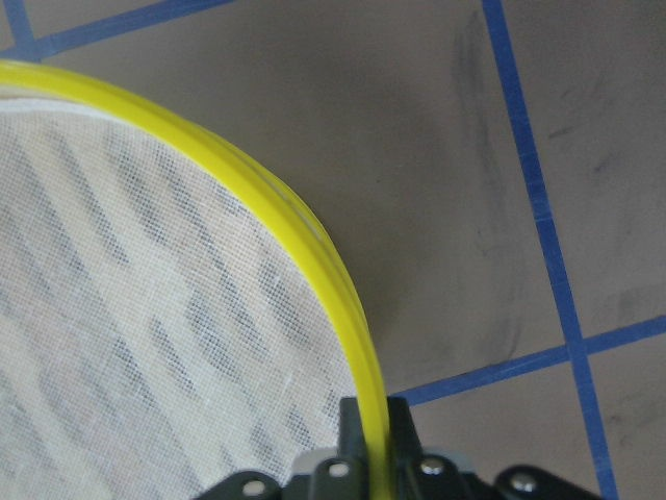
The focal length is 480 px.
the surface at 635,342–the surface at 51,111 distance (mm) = 297
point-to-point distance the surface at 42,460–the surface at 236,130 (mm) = 170
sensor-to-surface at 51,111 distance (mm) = 144
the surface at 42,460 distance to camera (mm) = 160
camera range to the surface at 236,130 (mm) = 255
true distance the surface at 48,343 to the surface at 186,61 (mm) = 160
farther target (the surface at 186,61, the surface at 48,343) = surface at 186,61
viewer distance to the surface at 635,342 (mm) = 269
